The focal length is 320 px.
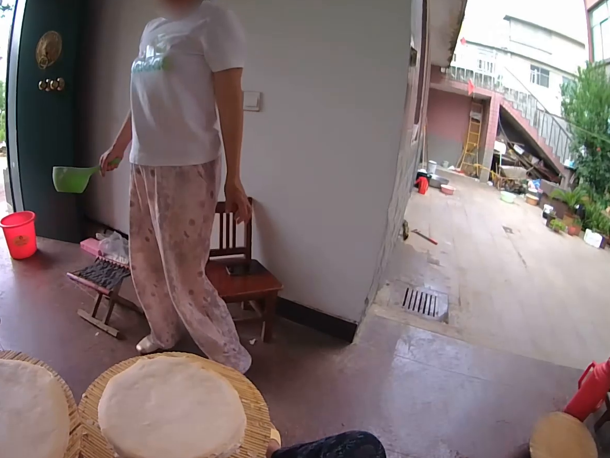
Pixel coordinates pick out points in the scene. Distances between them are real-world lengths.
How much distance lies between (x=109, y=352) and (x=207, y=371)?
77.5cm

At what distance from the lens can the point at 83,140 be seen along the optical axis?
171.8 cm

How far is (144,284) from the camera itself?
1076 mm

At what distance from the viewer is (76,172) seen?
91.8 centimetres

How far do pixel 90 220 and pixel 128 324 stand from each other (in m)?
1.102

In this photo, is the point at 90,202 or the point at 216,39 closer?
the point at 216,39

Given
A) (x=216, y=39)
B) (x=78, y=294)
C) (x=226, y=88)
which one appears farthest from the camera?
(x=78, y=294)

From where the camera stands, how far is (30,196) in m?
1.906

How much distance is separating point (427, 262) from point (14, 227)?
10.716 feet

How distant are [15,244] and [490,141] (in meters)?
6.924

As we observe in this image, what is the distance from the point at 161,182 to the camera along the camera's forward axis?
2.694 ft

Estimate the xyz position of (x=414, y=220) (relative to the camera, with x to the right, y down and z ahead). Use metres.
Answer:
(1.240, -0.094, 3.484)

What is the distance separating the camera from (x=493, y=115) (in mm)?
4819

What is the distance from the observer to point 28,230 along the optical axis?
5.425ft

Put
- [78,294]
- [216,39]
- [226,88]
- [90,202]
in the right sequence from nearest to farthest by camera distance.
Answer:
1. [216,39]
2. [226,88]
3. [78,294]
4. [90,202]

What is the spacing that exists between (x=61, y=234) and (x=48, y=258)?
25.5 centimetres

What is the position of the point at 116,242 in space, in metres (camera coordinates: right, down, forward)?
(-1.202, 0.093, 1.802)

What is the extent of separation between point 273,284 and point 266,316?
185 mm

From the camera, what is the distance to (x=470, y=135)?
5920 millimetres

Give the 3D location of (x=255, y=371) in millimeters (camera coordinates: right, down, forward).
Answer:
(-200, 612, 1269)

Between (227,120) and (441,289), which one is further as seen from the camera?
(441,289)

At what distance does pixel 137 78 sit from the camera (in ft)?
2.495
